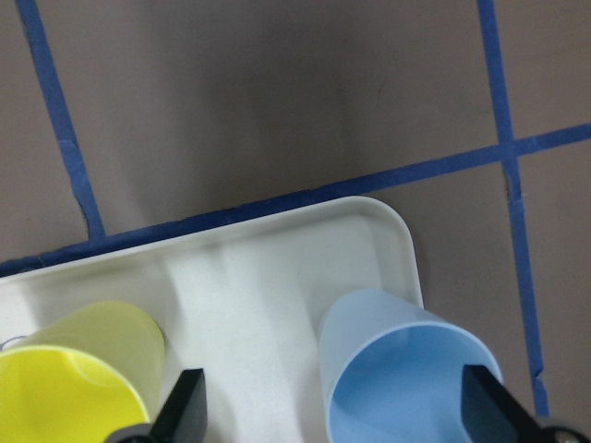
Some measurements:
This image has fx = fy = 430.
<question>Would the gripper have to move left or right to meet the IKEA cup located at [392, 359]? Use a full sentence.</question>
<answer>Relative to my fingers, the IKEA cup located at [392, 359] is on my right.</answer>
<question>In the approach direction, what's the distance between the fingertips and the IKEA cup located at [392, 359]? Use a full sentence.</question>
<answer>For the fingertips to be even with the IKEA cup located at [392, 359], the arm must advance 7.5 centimetres.</answer>
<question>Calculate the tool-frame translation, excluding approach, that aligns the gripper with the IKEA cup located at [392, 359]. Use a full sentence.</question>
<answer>To line the gripper up with the IKEA cup located at [392, 359] in its own frame, it should move 4.0 centimetres to the right and 2.7 centimetres down.</answer>
